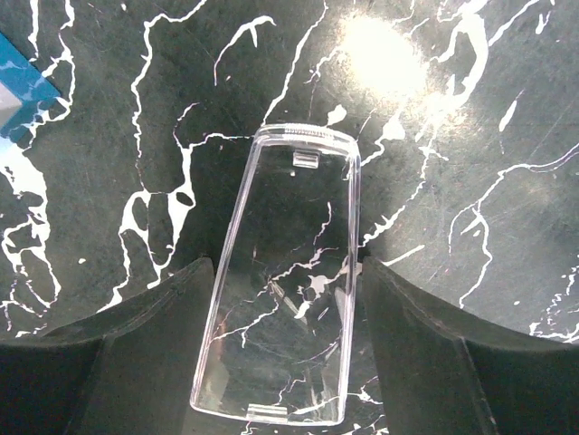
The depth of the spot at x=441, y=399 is 7.3 centimeters.
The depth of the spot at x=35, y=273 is 15.6 centimeters.
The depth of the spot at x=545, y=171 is 13.1 centimeters.
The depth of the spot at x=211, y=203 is 14.0 centimeters.
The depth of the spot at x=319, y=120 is 12.4 centimeters.
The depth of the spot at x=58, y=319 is 16.8 centimeters.
